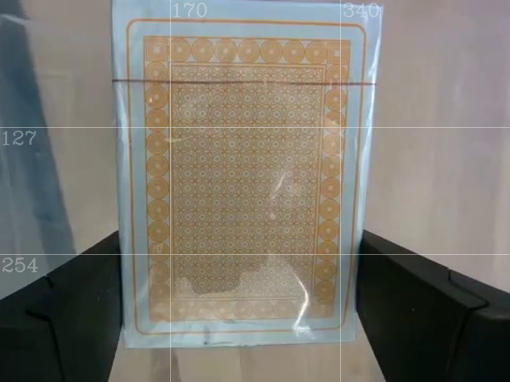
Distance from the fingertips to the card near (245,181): 29 mm.
